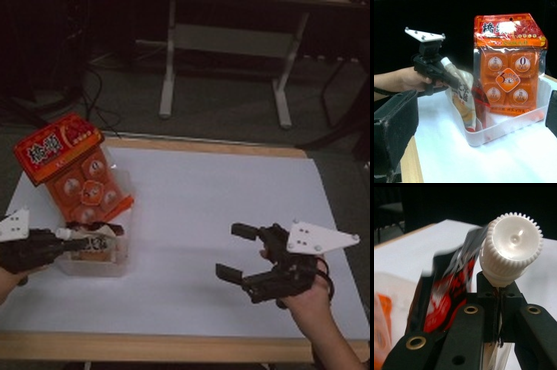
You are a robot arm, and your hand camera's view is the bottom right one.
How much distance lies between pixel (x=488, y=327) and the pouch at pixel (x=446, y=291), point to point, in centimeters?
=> Close to 4.5 centimeters.
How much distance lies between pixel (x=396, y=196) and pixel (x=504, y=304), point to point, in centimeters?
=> Close to 279.8 centimeters.
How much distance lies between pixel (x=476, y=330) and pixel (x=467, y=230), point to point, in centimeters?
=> Close to 59.0 centimeters.
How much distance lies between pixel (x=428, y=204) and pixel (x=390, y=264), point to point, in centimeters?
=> Close to 121.8 centimeters.
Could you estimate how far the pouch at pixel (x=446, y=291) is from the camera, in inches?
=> That's 4.6 inches.
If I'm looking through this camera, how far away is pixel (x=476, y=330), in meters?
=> The camera is 0.062 meters from pixel (x=476, y=330).
